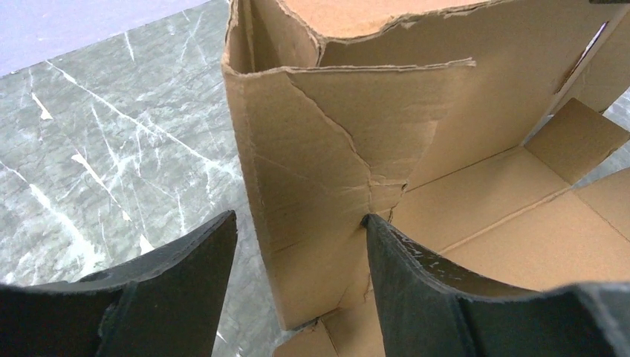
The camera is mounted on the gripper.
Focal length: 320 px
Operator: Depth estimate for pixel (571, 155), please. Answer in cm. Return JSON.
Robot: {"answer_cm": 27.7}
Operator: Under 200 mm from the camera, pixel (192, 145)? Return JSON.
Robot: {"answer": false}
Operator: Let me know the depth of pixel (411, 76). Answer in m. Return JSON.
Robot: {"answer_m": 0.082}
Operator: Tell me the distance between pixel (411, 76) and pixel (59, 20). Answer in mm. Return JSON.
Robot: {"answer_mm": 433}
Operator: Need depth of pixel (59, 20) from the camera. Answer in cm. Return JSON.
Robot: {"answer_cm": 35.0}
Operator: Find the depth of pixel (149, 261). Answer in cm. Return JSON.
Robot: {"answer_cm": 8.7}
